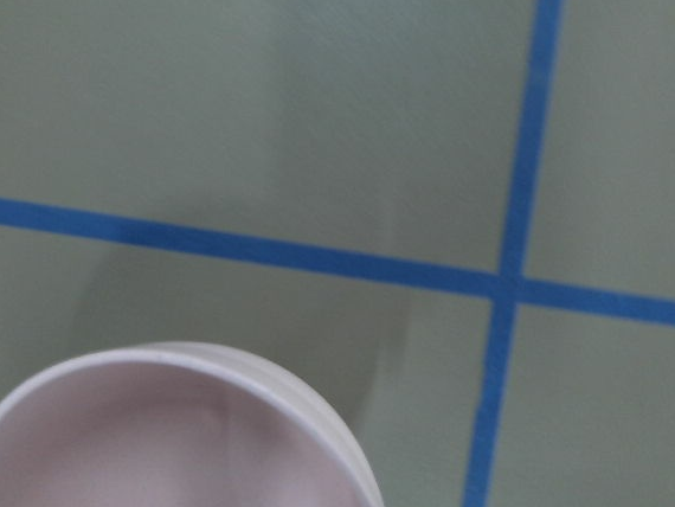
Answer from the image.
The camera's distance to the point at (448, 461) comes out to 21cm.
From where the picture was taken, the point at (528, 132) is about 20cm away.
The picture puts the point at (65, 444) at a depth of 18cm.
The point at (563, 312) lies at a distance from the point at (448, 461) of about 7cm.
